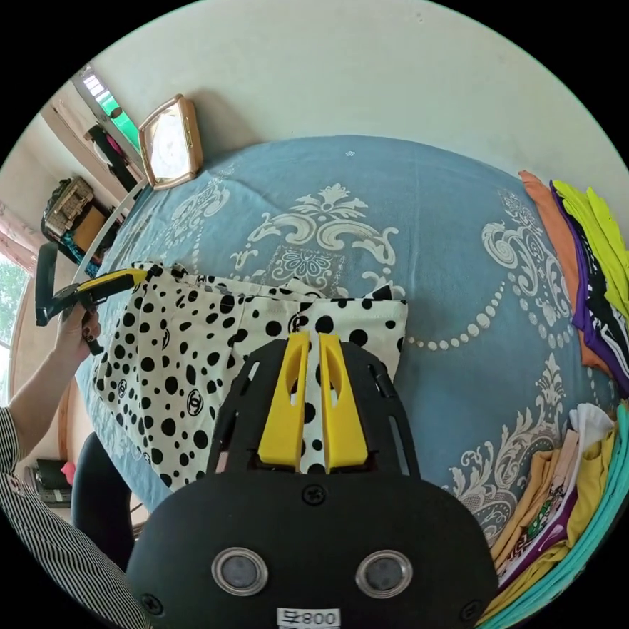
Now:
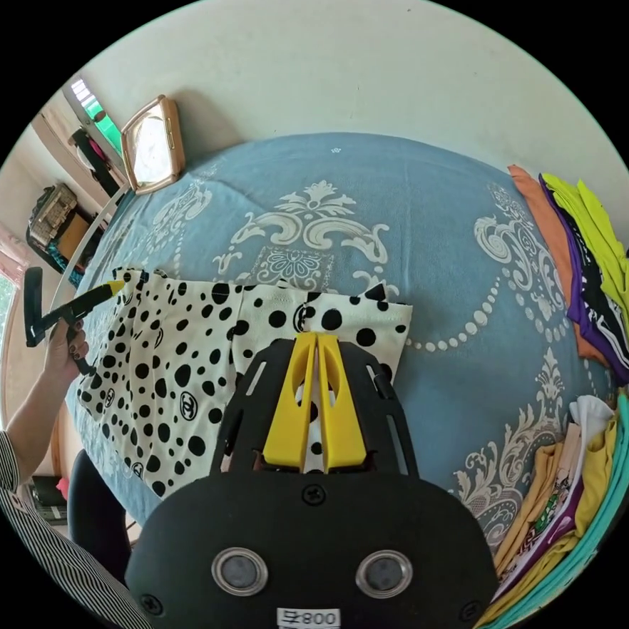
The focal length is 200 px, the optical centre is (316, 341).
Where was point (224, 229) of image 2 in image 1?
[241, 228]
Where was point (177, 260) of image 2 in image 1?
[195, 255]
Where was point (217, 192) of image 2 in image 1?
[235, 192]
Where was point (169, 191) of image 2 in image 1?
[187, 188]
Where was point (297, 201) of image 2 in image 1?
[312, 203]
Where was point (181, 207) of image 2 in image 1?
[199, 204]
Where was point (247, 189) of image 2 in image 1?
[264, 189]
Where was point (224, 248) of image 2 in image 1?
[241, 245]
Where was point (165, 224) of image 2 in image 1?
[183, 220]
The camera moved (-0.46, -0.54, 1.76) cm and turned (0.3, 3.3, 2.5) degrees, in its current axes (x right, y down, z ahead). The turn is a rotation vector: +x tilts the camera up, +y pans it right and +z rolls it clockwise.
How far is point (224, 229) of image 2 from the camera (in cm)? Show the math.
Same point in image 1: (241, 228)
Lens distortion: too large to triangulate
Estimated depth: about 33.9 cm
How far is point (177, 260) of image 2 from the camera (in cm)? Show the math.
Same point in image 1: (195, 255)
Lens distortion: too large to triangulate
Estimated depth: about 34.6 cm
